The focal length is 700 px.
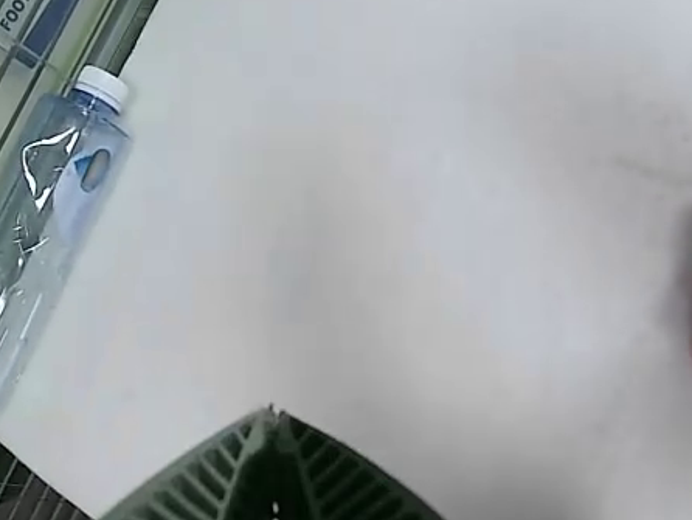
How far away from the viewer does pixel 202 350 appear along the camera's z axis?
1.281ft

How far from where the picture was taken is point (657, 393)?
0.917 ft

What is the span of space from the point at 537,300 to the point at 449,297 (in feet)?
0.134

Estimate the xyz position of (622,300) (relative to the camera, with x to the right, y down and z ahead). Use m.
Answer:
(0.116, 0.017, 0.298)

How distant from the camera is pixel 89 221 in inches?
18.49

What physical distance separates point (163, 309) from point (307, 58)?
0.174 m

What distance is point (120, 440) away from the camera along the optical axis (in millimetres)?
395

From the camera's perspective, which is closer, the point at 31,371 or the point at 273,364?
the point at 273,364

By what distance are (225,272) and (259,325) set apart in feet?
0.143

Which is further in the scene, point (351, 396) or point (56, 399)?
point (56, 399)

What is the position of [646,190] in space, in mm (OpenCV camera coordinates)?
(129, -30, 310)

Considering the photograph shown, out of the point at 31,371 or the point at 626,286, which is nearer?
the point at 626,286

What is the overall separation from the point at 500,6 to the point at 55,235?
0.305m

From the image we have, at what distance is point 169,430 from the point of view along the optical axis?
38.1 centimetres

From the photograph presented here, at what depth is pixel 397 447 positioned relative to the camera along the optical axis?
0.319 m

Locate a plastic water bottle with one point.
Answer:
[24,277]

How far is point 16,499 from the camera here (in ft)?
3.702

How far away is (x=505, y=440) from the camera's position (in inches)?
11.78
